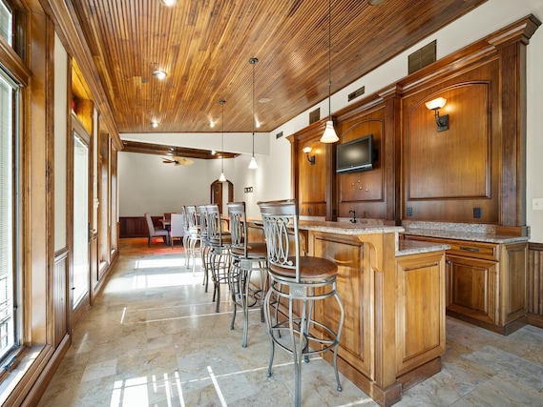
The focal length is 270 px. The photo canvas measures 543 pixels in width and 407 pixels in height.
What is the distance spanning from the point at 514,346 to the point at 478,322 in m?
0.37

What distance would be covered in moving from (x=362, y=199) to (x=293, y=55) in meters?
2.42

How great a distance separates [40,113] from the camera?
1746 mm

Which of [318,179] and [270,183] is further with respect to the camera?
[270,183]

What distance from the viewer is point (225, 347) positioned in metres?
2.25

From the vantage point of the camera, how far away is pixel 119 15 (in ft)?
8.69

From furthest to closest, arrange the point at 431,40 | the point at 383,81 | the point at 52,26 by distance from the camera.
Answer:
the point at 383,81
the point at 431,40
the point at 52,26

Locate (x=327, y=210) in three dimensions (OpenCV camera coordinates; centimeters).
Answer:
(107, 13, 528)

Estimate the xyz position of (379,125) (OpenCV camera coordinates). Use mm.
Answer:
(1632, -1188, 4211)

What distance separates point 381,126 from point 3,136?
4194 mm

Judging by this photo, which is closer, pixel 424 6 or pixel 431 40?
pixel 424 6

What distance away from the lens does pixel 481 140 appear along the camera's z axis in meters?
2.96

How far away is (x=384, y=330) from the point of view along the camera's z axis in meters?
1.63

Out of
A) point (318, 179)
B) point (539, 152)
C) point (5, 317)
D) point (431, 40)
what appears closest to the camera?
point (5, 317)

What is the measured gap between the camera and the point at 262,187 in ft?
26.8

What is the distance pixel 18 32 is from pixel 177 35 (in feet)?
5.31

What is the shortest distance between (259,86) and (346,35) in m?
1.69

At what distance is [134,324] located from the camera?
8.78 ft

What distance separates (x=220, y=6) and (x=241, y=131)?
471 centimetres

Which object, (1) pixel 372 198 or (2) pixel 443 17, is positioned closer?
(2) pixel 443 17

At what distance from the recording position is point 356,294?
180 centimetres

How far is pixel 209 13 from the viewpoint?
2.70m

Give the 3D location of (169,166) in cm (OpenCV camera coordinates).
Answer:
(-390, -142, 1039)
